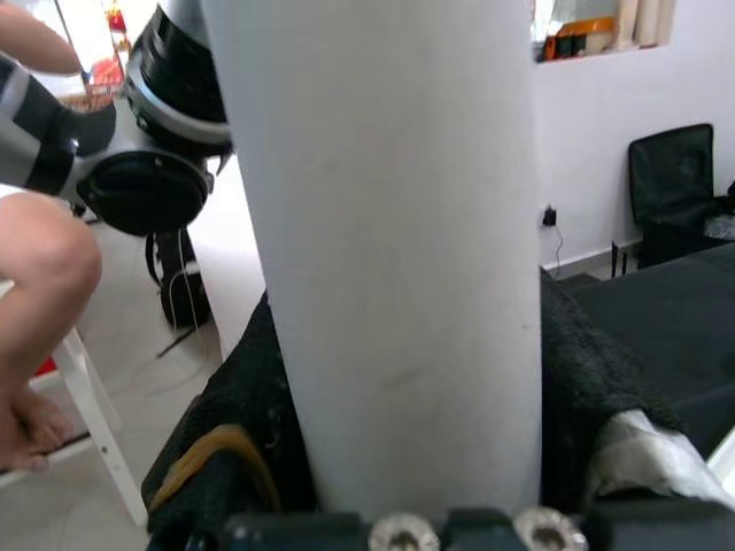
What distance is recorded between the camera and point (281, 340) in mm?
64

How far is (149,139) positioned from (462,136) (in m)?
0.260

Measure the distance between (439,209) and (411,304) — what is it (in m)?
0.013

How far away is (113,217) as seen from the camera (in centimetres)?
29.0

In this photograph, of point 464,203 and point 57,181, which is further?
point 57,181

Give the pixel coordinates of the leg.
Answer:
(52, 264)

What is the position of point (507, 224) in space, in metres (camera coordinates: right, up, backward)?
(0.019, 0.006, -0.063)

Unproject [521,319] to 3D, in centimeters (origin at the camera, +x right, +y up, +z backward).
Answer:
(2.1, -0.7, -6.3)

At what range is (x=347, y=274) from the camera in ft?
0.210

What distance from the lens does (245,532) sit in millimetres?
57

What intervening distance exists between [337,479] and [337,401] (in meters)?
0.011

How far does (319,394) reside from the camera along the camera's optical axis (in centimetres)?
6.1

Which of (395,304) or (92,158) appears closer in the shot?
(395,304)

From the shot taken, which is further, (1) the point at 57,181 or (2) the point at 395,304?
(1) the point at 57,181

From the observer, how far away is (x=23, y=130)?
25.8 centimetres

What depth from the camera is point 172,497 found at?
0.218ft

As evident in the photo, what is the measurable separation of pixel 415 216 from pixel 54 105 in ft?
0.991

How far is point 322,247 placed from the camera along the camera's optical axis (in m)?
0.064
